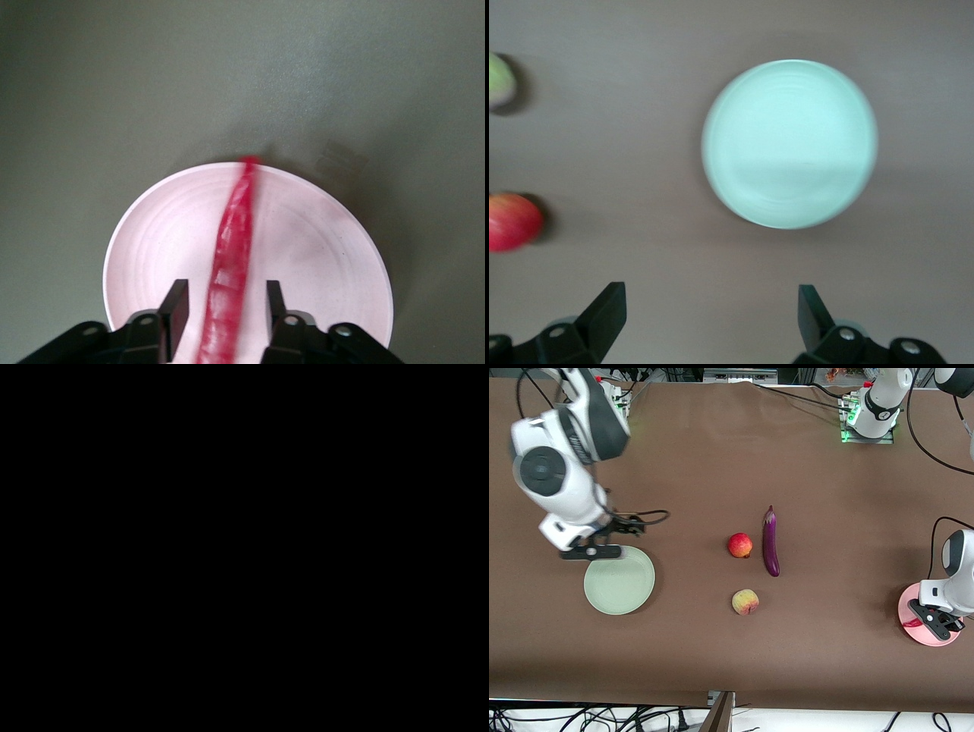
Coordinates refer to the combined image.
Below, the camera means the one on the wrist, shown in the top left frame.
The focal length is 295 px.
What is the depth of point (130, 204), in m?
0.223
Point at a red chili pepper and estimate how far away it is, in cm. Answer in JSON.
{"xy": [236, 236], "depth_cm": 20.3}
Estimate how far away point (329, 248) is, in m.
0.198
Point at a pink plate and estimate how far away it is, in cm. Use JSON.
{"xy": [318, 251], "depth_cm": 20.0}
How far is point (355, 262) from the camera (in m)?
0.194
